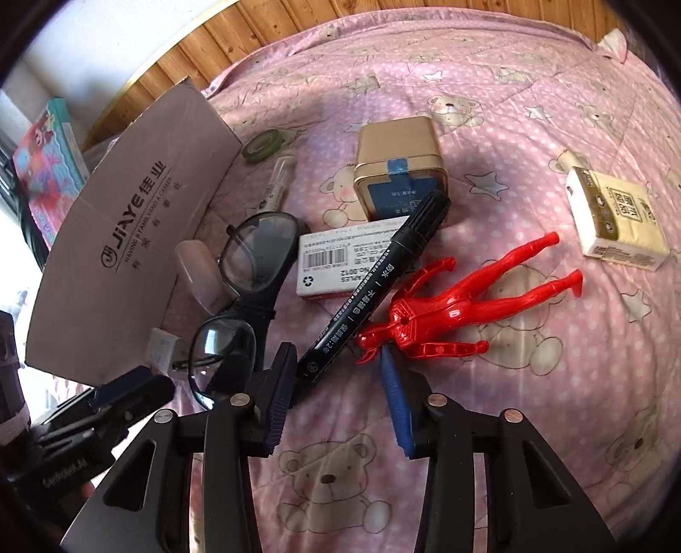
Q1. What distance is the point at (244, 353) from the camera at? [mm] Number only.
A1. 125

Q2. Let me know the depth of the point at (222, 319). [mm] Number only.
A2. 136

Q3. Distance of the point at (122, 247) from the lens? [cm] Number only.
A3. 17

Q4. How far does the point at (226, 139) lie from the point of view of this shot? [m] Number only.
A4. 0.26

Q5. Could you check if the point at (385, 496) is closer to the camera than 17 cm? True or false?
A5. True

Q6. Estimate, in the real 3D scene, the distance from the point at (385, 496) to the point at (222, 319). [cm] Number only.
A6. 13

